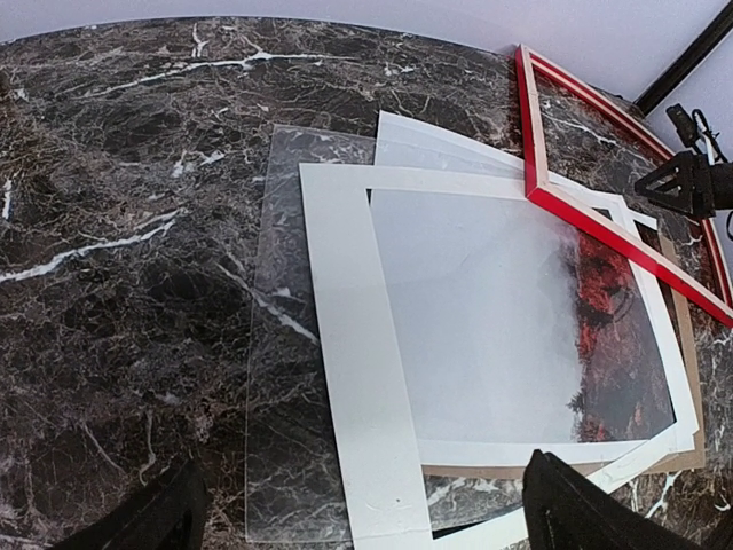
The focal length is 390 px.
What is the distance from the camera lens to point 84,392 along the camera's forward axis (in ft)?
0.62

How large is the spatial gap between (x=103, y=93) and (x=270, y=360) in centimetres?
28.5

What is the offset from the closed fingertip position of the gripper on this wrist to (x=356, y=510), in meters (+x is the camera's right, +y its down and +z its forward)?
(-0.002, 0.082, 0.110)

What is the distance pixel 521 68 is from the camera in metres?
0.47

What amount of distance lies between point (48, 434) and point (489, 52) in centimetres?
64.9

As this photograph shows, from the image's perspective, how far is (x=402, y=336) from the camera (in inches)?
10.10

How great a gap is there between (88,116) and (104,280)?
0.536 feet

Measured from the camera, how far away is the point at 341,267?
26.4 cm

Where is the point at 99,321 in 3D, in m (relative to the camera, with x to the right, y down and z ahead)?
(-0.161, 0.028, 0.209)

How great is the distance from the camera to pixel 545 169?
0.35 metres

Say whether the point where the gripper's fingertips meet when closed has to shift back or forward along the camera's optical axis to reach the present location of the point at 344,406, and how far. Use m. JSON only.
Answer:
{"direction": "forward", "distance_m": 0.134}

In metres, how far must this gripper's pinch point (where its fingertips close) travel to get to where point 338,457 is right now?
0.14

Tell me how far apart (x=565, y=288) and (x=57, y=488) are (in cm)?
41.5

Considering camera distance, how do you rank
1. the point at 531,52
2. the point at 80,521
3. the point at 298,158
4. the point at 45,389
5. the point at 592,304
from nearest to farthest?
the point at 80,521, the point at 45,389, the point at 298,158, the point at 592,304, the point at 531,52

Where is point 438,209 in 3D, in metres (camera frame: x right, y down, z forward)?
(0.067, -0.055, 0.316)

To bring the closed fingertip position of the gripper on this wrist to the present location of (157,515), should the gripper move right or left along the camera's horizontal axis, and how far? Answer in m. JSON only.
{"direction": "left", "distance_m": 0.046}

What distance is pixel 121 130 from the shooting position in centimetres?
27.0

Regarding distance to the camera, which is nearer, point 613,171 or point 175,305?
point 175,305

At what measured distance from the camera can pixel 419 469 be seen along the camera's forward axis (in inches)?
8.76

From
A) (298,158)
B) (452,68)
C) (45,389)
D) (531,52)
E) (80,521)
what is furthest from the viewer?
(531,52)

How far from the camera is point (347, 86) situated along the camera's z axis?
0.36 m

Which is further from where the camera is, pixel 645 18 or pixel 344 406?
pixel 645 18

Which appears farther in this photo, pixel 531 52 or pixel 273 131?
pixel 531 52

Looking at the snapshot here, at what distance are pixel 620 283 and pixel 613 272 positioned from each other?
15 mm

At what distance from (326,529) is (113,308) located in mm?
186

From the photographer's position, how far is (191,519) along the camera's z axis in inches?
3.22

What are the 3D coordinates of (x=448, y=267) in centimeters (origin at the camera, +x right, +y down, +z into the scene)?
(7.0, -0.7, 29.2)
